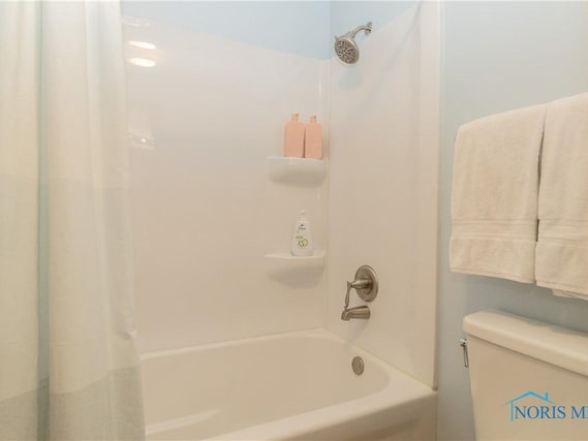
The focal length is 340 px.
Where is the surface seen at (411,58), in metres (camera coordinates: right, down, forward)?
(0.41, -0.57, 1.22)

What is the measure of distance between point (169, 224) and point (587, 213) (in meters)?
1.32

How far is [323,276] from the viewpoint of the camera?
173cm

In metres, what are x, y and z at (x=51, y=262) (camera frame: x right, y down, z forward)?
(-0.48, 0.08, 0.67)

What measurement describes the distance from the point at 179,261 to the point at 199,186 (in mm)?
331

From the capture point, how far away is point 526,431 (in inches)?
29.2

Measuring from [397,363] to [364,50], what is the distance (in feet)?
4.08

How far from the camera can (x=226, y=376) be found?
1.48 meters

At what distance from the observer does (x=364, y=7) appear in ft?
4.80

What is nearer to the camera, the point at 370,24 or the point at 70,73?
the point at 70,73

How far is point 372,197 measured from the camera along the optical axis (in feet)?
4.63

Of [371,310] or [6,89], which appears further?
[371,310]

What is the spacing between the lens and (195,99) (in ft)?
4.77

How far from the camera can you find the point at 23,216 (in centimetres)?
66

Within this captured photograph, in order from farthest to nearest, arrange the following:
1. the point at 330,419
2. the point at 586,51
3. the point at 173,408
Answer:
1. the point at 173,408
2. the point at 330,419
3. the point at 586,51

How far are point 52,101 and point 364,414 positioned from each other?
1082 millimetres

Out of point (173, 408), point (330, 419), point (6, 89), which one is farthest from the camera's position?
point (173, 408)

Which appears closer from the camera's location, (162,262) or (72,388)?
(72,388)

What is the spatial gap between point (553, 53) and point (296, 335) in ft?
4.54

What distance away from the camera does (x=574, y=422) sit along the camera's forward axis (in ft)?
2.20

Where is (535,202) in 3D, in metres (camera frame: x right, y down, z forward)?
(0.52, -0.04, 0.75)

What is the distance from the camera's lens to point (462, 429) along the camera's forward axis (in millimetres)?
1030

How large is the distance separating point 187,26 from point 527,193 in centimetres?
139
